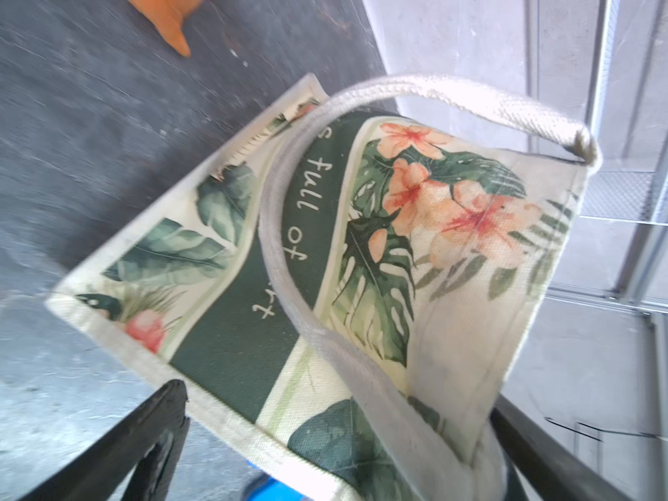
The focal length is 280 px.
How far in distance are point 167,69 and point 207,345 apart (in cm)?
21.9

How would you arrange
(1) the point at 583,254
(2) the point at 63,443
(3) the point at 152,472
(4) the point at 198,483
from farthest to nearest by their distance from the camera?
(1) the point at 583,254
(4) the point at 198,483
(2) the point at 63,443
(3) the point at 152,472

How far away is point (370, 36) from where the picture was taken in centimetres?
44.8

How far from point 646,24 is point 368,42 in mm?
350

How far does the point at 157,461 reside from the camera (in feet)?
0.266

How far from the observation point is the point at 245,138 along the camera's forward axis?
0.228 meters

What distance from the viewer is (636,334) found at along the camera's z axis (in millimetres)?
750

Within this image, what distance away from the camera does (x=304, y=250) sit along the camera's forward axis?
18.7cm

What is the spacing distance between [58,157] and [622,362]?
1117 mm

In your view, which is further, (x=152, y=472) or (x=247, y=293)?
(x=247, y=293)

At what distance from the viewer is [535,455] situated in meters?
0.069

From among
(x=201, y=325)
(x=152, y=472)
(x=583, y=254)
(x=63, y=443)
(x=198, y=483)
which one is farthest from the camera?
(x=583, y=254)

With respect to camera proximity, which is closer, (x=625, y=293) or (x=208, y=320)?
(x=208, y=320)

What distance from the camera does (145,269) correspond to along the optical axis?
0.576 ft

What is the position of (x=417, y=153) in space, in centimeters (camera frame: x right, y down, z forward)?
(5.4, -6.0, 18.2)

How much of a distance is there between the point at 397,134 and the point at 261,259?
124 millimetres

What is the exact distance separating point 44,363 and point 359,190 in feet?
0.813

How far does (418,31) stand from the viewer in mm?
454

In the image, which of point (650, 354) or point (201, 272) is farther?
point (650, 354)

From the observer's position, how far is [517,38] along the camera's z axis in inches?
16.60

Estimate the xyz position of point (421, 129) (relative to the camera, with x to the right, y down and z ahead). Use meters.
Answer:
(0.060, -0.079, 0.193)

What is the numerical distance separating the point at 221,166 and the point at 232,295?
0.095 metres

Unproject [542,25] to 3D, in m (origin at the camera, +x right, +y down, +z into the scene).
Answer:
(0.296, -0.301, 0.398)
